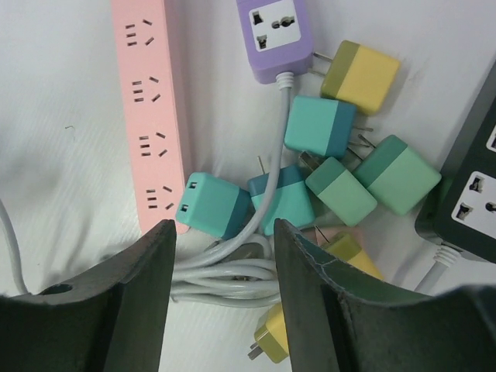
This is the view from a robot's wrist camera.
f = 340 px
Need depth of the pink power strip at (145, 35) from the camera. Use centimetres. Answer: 25 centimetres
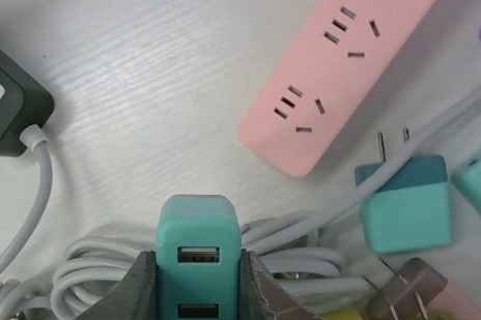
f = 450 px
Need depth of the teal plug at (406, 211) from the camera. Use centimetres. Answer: 22 centimetres
